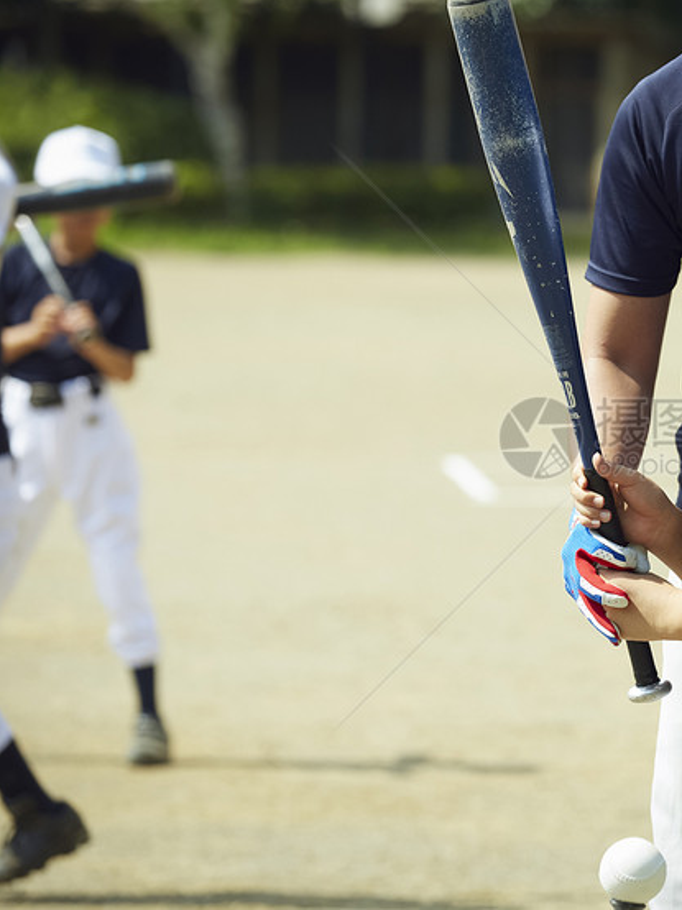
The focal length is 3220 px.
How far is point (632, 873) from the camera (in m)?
5.973
